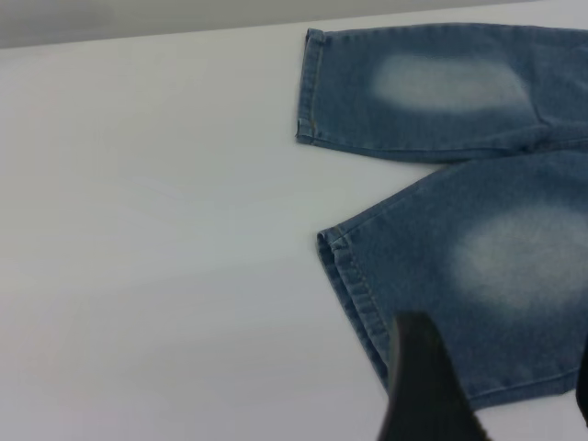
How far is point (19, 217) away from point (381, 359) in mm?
351

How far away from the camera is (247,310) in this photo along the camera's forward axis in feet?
1.545

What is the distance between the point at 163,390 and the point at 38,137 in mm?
313

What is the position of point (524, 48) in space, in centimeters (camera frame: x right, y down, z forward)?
(25.4, -20.5, 64.6)

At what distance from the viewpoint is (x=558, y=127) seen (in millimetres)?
574

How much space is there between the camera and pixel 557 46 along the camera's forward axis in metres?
0.650

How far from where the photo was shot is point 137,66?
0.651m

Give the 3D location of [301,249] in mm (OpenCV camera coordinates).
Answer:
(1, 20, 507)

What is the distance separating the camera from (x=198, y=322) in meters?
0.464

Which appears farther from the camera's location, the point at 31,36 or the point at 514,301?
the point at 31,36

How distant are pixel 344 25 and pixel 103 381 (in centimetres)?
50.1

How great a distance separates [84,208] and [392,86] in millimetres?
345

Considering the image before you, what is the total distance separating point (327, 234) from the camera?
0.509m

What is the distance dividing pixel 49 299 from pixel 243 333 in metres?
0.167

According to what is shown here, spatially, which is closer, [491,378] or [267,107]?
[491,378]

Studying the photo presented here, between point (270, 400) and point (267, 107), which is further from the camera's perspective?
point (267, 107)

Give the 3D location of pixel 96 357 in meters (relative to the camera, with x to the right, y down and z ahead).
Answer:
(-0.159, 0.102, 0.445)

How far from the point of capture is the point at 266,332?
1.507 feet

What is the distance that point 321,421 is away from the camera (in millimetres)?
417

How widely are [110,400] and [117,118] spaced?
0.306 m

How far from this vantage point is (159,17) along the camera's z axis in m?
0.694
